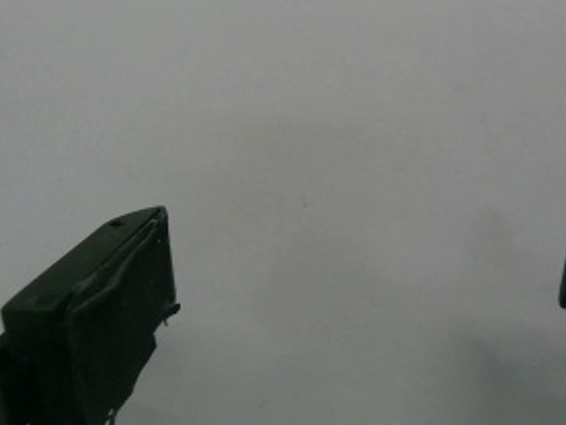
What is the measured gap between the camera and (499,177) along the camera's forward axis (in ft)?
0.466

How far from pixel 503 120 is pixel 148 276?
0.133 m

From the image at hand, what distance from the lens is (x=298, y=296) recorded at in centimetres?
12.9

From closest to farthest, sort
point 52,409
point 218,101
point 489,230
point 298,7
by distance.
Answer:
point 52,409
point 489,230
point 218,101
point 298,7

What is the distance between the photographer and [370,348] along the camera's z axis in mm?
120

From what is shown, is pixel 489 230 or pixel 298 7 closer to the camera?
pixel 489 230

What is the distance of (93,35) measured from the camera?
19.8 cm

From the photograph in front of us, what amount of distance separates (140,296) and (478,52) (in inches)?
6.29

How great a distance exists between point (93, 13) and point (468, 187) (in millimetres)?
180

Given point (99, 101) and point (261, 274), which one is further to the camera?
point (99, 101)

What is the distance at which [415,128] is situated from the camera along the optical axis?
156mm

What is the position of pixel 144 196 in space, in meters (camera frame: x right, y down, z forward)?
(-0.045, -0.006, 0.152)

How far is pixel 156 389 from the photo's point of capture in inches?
4.76

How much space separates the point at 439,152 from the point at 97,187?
0.383ft

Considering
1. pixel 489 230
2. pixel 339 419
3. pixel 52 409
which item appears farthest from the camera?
pixel 489 230

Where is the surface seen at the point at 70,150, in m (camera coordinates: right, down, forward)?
(-0.075, -0.022, 0.166)

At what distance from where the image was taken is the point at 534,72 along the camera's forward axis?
16.4cm

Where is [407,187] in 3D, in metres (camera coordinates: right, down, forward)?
(0.041, -0.008, 0.144)

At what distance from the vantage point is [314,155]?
0.154m

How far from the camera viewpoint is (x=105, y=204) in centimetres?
15.2

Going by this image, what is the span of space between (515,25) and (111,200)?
0.571 feet

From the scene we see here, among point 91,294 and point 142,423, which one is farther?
point 142,423
